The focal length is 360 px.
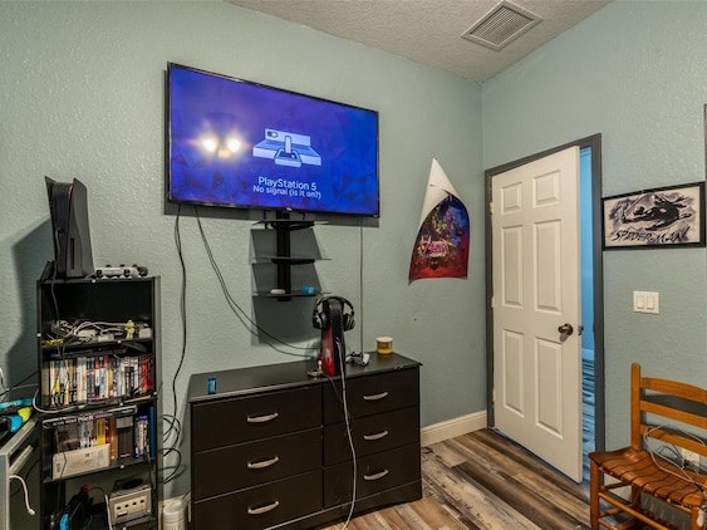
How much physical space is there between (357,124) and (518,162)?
1.25 meters

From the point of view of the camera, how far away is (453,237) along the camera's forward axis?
9.19 ft

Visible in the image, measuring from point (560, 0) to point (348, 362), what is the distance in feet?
8.16

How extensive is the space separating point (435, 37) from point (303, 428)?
258 cm

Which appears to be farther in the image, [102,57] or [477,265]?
[477,265]

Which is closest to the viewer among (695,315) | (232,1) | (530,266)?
(695,315)

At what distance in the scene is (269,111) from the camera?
214 cm

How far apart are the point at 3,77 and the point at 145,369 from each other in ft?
4.94

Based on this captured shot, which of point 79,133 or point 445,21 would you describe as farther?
point 445,21

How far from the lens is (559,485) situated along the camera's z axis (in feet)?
7.11

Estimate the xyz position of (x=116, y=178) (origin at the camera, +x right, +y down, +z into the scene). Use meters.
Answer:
(-1.23, -0.45, 1.88)

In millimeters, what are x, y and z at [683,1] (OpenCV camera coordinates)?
(1680, -1336, 1758)

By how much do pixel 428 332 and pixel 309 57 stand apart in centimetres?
210

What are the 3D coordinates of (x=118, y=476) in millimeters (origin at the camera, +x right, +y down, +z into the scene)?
(-1204, 1088, 1871)

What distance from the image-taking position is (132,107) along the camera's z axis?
1.92 metres

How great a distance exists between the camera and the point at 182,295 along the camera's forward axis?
6.59ft

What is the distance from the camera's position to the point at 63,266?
148 centimetres

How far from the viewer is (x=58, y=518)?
1598mm

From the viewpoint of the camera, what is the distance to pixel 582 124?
2229 mm

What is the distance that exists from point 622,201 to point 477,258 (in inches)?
43.3

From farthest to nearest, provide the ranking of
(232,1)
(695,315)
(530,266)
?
(530,266), (232,1), (695,315)

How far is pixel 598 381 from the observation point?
2.16 meters

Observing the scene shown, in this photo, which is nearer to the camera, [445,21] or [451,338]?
[445,21]
